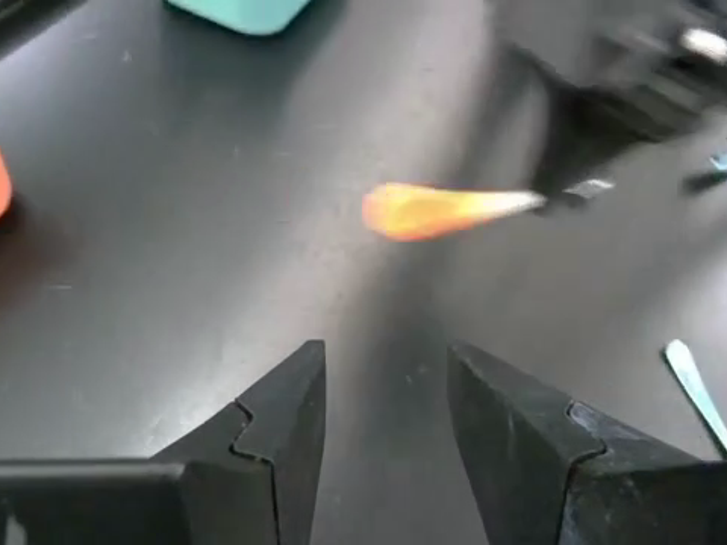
Find the distance between pixel (709,249) and the camera.
1: 21 cm
2: 38 cm
-> 2
Give me the depth of the orange-handled utensil @ (436,212).
1: 35 cm
2: 132 cm
3: 68 cm
4: 259 cm
-> 1
Please report the distance between the lens and pixel (11,480).
1: 3 cm
2: 5 cm
3: 2 cm
-> 1
Nearer to camera: pixel (667,168), or pixel (179,407)?
1: pixel (667,168)
2: pixel (179,407)
-> 2
In this photo, does pixel (129,174) lie less than 47 cm from the point the shot was taken from?
1: No
2: Yes
-> 2
How much is the distance from pixel (11,480) to the orange-handled utensil @ (436,212)?
1: 72 cm
2: 158 cm
3: 33 cm
4: 347 cm
-> 3
Straight-line distance, pixel (320,196) to pixel (529,356)?
1: 8 cm
2: 17 cm
3: 26 cm
4: 11 cm
-> 2
Where along the depth axis is pixel (529,356), counting from the camera?
1: 22 cm
2: 30 cm
-> 2
